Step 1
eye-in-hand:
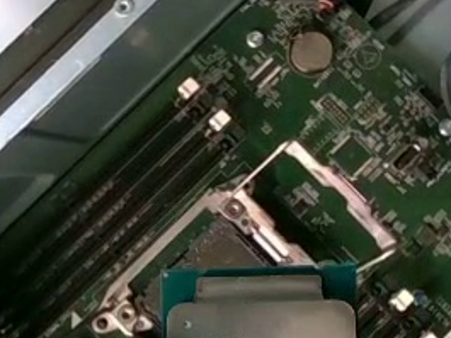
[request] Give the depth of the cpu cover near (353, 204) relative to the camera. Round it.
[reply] ~0.32 meters
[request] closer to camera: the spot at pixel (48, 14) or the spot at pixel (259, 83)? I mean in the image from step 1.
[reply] the spot at pixel (48, 14)
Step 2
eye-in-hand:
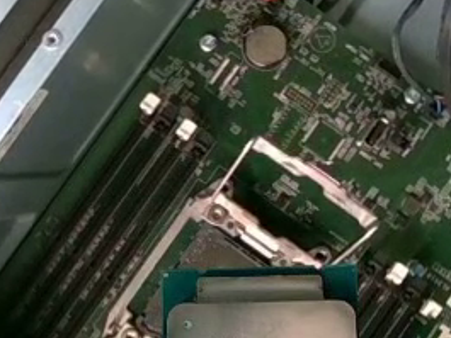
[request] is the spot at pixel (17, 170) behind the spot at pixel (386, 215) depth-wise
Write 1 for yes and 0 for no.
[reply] 0
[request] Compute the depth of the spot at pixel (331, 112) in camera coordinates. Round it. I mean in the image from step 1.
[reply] ~0.32 meters
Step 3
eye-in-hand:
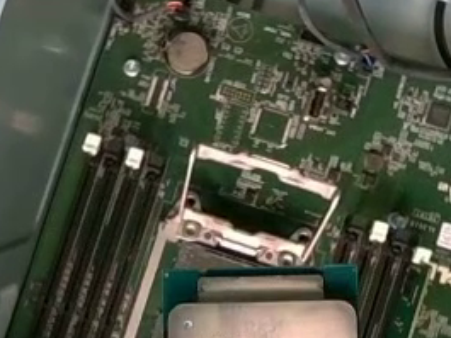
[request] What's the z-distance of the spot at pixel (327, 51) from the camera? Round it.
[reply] ~0.32 meters
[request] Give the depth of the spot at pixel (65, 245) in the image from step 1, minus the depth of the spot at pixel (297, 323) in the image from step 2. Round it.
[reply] 0.17 meters
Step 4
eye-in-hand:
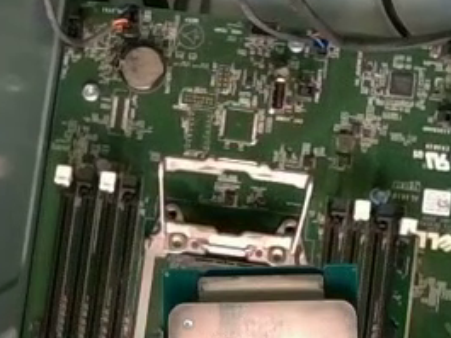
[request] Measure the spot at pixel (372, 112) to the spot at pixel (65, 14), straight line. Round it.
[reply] ~0.15 meters
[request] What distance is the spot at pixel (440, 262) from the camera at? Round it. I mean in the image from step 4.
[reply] ~0.32 meters
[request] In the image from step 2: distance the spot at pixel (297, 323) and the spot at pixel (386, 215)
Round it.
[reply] ~0.18 meters
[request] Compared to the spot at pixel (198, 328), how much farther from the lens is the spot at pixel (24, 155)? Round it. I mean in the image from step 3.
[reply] ~0.12 meters
